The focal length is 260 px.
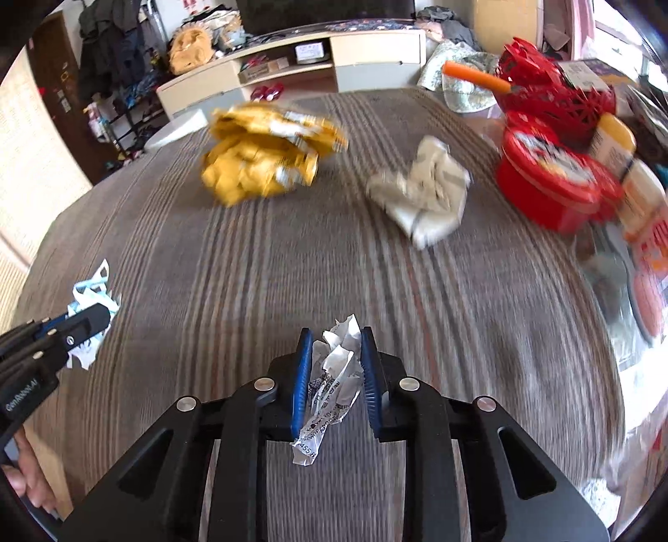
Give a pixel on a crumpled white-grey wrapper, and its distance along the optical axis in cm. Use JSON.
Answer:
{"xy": [426, 188], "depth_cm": 15.2}

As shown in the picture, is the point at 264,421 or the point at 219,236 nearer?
the point at 264,421

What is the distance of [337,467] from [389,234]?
0.14m

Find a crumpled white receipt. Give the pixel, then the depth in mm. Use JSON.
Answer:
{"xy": [334, 375], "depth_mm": 108}

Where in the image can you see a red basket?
[551, 96]

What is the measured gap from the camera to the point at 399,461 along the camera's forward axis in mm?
95

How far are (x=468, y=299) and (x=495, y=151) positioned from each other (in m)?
0.19

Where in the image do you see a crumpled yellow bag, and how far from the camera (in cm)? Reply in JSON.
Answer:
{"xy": [267, 154], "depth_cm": 17.9}

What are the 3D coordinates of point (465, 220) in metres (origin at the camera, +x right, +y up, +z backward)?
(0.097, 0.039, -0.168)

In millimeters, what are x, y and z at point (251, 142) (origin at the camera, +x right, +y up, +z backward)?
(-63, 102, -175)

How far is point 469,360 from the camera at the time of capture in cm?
11.7

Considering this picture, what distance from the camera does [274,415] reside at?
0.07 metres

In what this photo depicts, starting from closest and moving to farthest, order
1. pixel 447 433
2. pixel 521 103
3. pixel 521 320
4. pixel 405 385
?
1. pixel 447 433
2. pixel 405 385
3. pixel 521 320
4. pixel 521 103

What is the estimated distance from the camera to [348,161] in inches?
8.79

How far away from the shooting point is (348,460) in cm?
9.9

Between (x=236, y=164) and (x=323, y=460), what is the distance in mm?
203

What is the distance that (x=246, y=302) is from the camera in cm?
15.6

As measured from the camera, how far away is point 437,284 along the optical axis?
14.4 cm

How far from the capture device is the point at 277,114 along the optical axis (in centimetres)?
16.3

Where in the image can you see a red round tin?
[547,179]

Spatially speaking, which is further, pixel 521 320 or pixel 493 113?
pixel 493 113

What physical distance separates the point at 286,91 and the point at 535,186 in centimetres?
156.4
